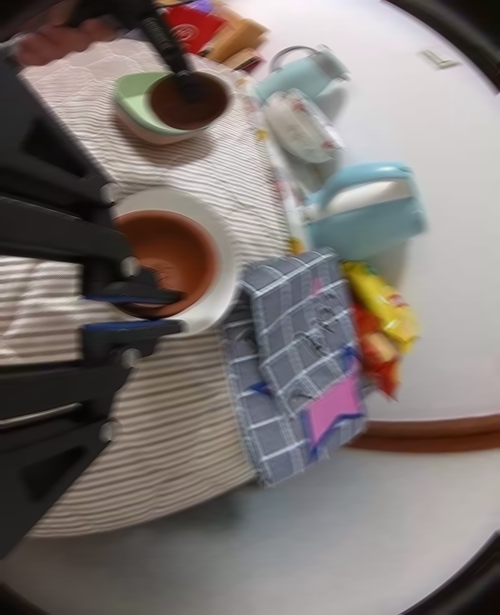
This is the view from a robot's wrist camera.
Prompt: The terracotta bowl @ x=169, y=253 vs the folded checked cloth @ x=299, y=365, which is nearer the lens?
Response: The terracotta bowl.

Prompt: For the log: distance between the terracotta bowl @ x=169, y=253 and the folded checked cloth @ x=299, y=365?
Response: Roughly 20 centimeters.

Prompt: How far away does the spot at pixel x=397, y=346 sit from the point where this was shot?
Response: Roughly 30 centimeters.

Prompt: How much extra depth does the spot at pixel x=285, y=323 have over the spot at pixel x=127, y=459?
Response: Roughly 8 centimeters.

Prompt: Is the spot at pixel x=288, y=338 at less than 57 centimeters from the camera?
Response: Yes.

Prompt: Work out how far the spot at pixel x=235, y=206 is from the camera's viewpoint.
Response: Roughly 30 centimeters.

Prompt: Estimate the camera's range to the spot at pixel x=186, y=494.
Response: Roughly 19 centimeters.

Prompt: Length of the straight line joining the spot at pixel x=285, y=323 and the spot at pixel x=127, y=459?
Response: Roughly 21 centimeters.

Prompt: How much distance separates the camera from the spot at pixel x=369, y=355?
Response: Roughly 27 centimeters.

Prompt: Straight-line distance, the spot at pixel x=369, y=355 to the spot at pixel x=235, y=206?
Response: Roughly 27 centimeters.

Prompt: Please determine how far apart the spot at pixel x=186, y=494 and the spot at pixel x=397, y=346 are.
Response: Roughly 35 centimeters.

